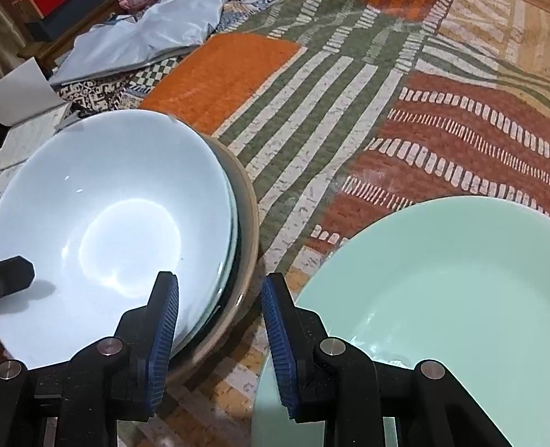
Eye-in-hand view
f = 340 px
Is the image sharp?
It is fairly clear overall, though a bit soft and grainy in places.

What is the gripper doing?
It seems to be picking up or placing a white dish near another dish.

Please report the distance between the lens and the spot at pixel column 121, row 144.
16.4 cm

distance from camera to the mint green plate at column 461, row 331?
13.5 cm

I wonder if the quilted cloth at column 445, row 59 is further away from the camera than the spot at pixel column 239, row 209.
yes

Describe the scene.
Black gripper fingers hold a white, rounded dish tilted on its side at the left. A pale mint green plate lies at the lower right. Under them is a patterned cloth with stripes and patches in rust, green and beige, and a few other items sit at the top left.

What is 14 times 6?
84

